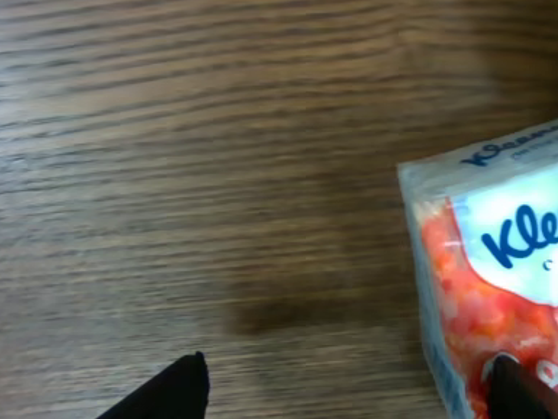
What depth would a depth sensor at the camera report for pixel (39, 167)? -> ~10.8 cm
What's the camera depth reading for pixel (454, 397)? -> ~9.1 cm
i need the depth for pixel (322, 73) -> ~9.9 cm
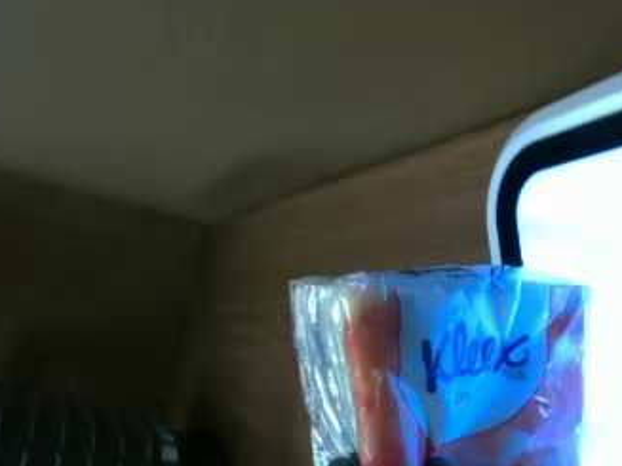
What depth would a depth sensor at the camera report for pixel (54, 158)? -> ~59.1 cm
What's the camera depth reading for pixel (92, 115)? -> ~45.2 cm
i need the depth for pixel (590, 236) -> ~11.5 cm
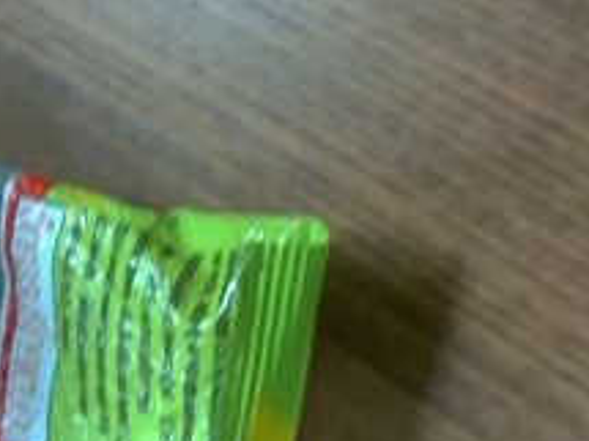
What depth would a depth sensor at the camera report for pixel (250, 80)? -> ~16.4 cm
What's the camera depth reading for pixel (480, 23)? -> ~14.8 cm
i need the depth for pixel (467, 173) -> ~15.2 cm
